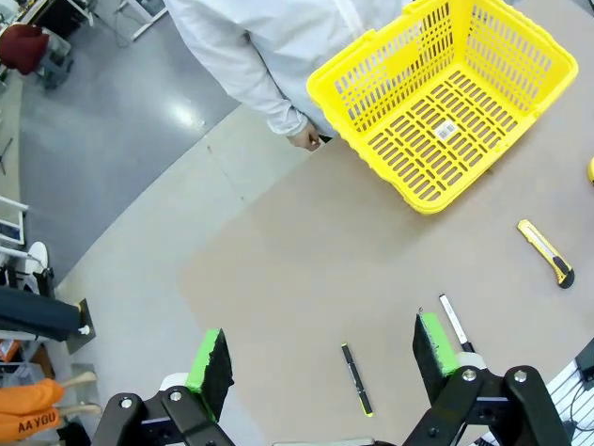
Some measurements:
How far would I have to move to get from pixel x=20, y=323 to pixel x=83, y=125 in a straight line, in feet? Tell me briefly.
My estimate is 5.9 feet.
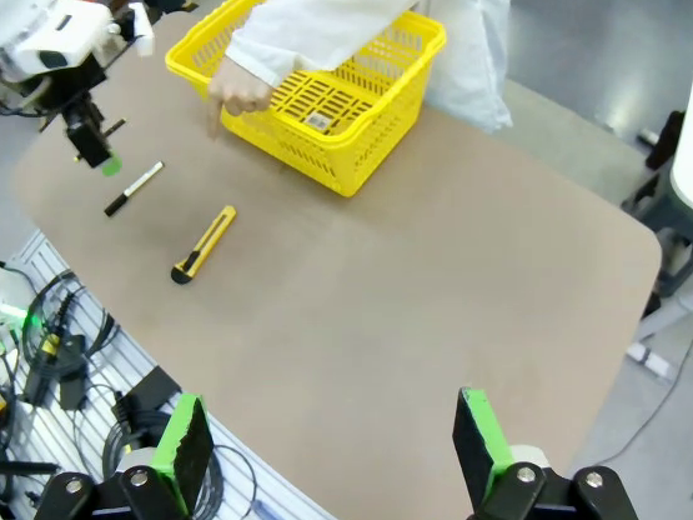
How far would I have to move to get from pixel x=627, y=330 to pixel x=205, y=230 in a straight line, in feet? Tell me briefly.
My estimate is 2.1 feet.
